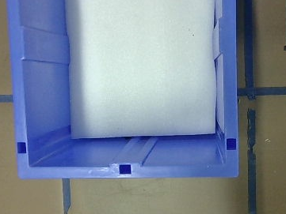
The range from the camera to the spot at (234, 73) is 30.9 cm.
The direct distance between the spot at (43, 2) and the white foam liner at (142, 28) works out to 10.9 cm.
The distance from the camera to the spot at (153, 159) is 35.0 cm.
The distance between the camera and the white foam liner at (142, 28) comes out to 42.5 cm.
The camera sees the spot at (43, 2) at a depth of 38.5 cm.
